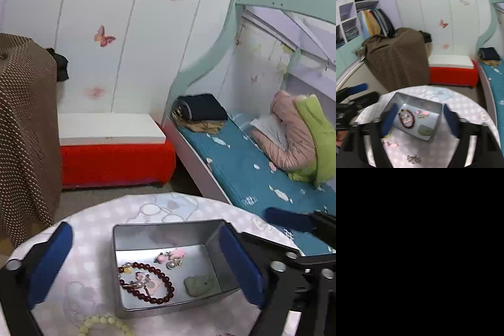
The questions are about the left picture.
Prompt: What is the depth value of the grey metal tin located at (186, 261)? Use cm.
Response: 25.6 centimeters.

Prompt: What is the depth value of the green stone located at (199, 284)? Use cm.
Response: 22.7 centimeters.

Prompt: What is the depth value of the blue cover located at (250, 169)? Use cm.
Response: 107.9 centimeters.

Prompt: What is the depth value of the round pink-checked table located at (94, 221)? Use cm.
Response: 26.7 centimeters.

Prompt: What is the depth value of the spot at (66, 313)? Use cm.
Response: 15.7 centimeters.

